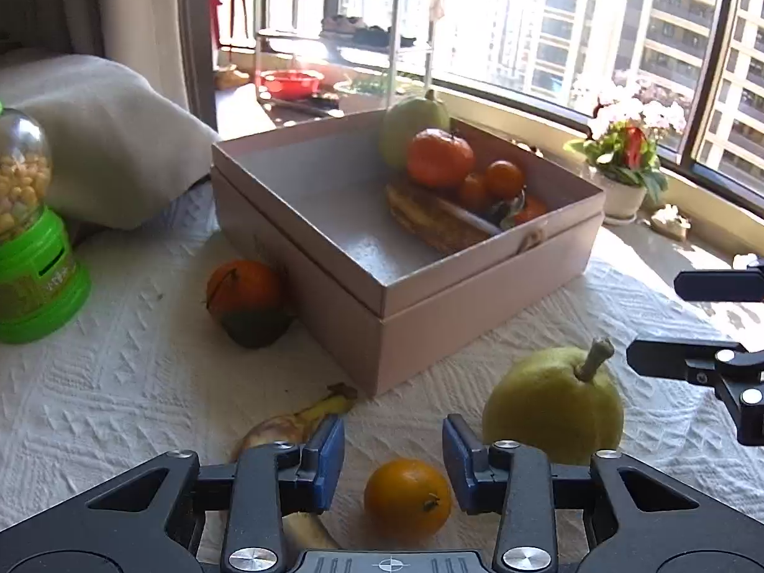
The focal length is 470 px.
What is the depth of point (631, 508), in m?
0.07
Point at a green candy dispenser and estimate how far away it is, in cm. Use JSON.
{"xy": [14, 225], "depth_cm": 20.3}
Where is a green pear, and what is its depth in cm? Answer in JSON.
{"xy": [553, 399], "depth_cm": 16.4}
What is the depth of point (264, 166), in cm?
32.4
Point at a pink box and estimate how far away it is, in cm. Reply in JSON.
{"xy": [450, 325], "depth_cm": 23.1}
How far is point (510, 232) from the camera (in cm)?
22.6
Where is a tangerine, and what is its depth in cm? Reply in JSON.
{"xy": [241, 288], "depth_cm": 23.4}
